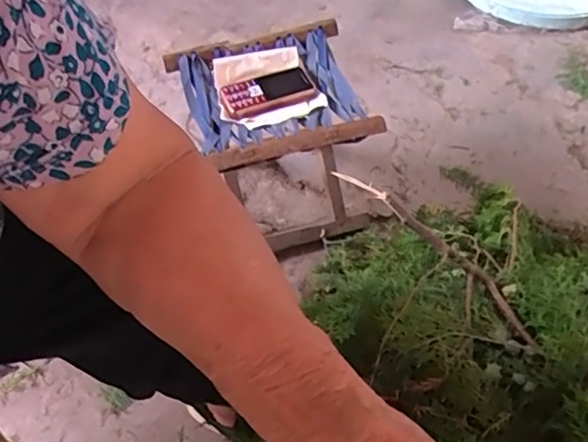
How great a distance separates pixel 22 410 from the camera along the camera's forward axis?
71.0 cm

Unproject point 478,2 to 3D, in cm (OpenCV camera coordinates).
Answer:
(39.2, -46.5, 117.0)

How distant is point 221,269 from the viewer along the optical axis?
270mm

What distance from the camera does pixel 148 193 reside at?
0.935 ft

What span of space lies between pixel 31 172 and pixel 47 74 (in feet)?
0.18

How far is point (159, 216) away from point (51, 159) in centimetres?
5.8

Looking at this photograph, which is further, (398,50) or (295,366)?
(398,50)

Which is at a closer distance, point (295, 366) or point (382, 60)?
point (295, 366)

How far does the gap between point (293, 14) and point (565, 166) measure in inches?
24.97

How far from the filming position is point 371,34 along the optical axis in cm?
114.7

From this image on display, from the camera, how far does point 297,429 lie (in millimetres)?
237

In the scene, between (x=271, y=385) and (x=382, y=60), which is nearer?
(x=271, y=385)

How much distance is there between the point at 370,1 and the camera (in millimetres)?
1223

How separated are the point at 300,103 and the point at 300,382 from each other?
1.763 ft

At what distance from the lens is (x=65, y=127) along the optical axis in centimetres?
25.7

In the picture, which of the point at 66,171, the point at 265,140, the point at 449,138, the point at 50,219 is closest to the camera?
the point at 66,171

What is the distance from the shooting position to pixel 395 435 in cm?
21.8

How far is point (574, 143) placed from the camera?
3.198ft

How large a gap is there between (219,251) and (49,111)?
0.10 meters

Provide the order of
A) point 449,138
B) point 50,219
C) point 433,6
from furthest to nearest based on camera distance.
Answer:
point 433,6 → point 449,138 → point 50,219

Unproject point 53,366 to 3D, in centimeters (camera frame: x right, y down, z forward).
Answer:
(-32.6, 19.7, 74.5)

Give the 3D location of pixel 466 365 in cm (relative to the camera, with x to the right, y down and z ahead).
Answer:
(15.7, 13.1, 50.1)

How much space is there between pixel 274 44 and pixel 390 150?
308 millimetres
